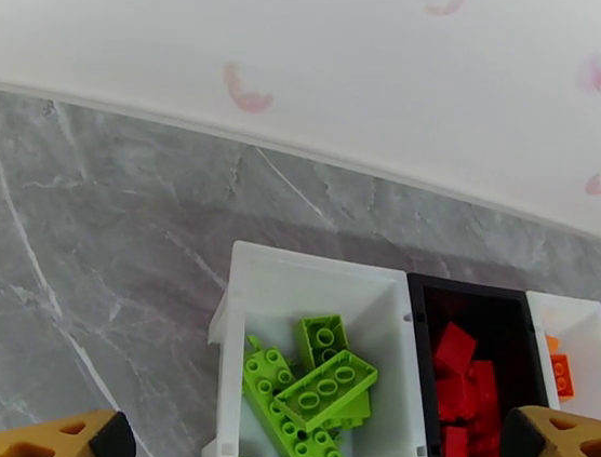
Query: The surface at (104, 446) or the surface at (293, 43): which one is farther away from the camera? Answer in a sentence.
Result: The farther one is the surface at (293, 43).
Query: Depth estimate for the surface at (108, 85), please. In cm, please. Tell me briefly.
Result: Approximately 40.2 centimeters.
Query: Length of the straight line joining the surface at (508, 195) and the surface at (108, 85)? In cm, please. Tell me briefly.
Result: Close to 48.4 centimeters.
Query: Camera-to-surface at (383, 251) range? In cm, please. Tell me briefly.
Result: 41.7 centimeters, roughly.
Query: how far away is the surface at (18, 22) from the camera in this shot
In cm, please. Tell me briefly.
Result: 32.9 centimeters from the camera.
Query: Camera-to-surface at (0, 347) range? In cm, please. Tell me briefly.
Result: Roughly 25.1 centimeters.
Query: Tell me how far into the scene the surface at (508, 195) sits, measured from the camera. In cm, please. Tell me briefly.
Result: Around 53.4 centimeters.
